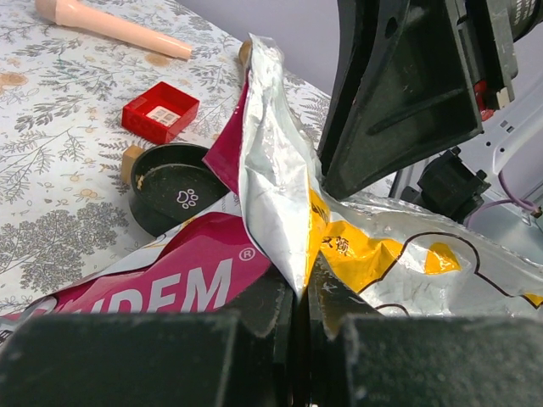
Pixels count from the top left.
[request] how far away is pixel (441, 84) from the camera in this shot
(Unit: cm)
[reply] 16.6 cm
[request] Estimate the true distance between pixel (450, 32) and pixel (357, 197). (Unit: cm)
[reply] 8.6 cm
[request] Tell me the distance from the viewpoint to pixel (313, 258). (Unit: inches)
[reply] 4.6 in
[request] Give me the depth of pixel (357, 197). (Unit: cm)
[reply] 18.7 cm
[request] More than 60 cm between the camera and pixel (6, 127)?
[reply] no
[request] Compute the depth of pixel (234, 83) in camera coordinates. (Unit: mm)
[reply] 703 mm
